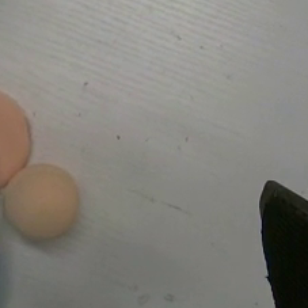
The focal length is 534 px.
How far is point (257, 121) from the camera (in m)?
0.31
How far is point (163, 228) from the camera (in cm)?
30.5
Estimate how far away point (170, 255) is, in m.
0.30
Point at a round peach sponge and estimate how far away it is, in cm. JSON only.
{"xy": [40, 201], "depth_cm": 25.8}
